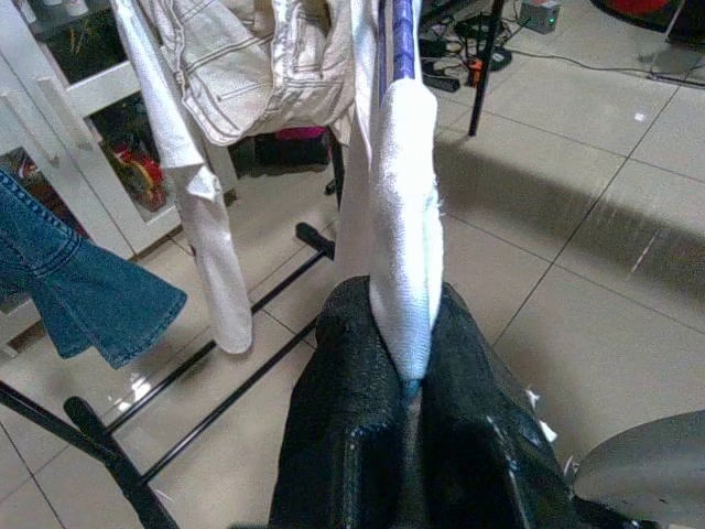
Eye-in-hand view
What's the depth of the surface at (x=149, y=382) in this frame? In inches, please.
37.6 inches
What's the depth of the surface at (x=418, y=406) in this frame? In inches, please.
2.6 inches
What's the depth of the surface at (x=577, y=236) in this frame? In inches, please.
46.4 inches
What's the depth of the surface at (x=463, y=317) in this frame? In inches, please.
2.9 inches
